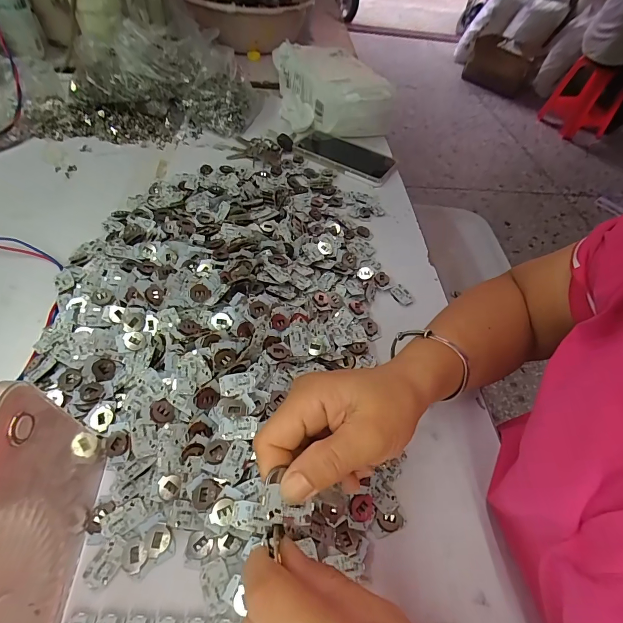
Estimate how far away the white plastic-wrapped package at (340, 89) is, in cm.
65.9
